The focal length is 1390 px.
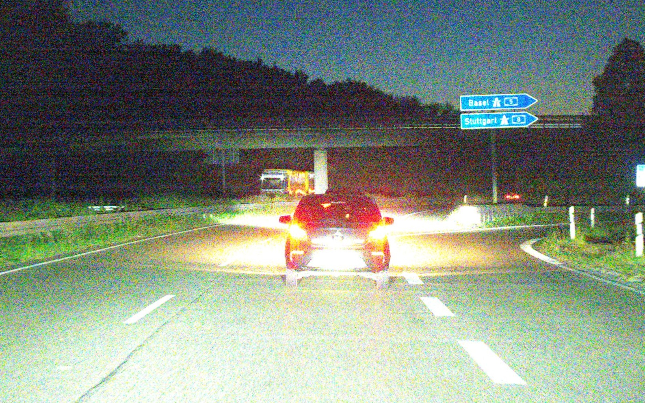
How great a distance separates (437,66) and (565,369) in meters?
56.5

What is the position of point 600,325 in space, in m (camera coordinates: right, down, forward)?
(3.24, 1.44, 16.27)

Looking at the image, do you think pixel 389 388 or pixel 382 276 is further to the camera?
pixel 382 276

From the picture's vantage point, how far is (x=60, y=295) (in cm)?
1912

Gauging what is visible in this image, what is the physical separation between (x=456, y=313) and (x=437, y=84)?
167 ft

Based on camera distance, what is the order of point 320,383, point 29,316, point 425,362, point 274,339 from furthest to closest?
1. point 29,316
2. point 274,339
3. point 425,362
4. point 320,383

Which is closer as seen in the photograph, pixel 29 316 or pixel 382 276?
pixel 29 316

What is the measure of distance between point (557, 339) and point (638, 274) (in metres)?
10.8

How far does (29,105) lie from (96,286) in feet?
189

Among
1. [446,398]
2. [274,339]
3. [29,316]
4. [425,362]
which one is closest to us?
[446,398]

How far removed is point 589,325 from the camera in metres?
16.3

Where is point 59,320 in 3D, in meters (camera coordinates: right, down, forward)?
(-2.97, 1.33, 15.71)

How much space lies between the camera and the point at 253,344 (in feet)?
45.0

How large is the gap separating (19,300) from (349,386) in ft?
28.4

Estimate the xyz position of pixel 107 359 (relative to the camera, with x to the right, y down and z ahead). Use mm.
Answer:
(-1895, 1380, 12248)

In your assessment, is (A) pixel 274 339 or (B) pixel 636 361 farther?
(A) pixel 274 339

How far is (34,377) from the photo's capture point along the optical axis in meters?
11.1

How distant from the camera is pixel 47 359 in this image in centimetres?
1232

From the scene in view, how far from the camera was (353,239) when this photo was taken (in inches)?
798

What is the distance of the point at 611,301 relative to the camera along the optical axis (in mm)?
19800

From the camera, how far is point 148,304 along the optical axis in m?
17.9

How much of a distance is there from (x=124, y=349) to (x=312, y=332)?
249cm

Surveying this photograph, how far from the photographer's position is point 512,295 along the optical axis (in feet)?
68.1
